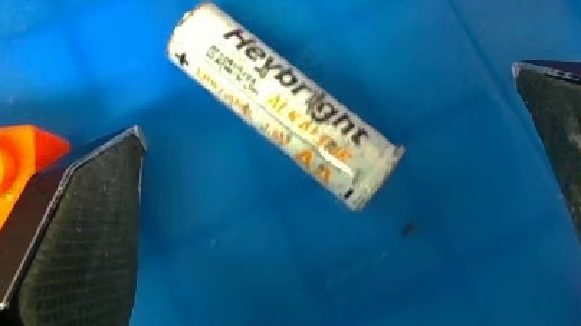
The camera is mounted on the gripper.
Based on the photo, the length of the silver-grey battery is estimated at 0.048 metres.
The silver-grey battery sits 0.102 metres from the camera.
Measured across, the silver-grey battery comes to 0.013 metres.
